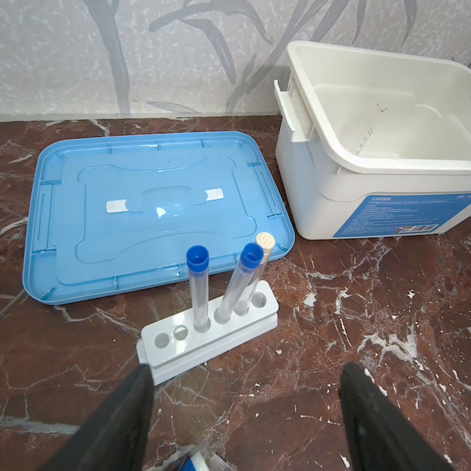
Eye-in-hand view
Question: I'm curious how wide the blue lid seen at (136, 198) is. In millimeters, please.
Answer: 344mm

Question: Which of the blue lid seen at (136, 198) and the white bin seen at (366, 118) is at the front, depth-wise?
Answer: the blue lid

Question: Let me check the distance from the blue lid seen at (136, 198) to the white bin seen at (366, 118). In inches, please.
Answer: 16.3in

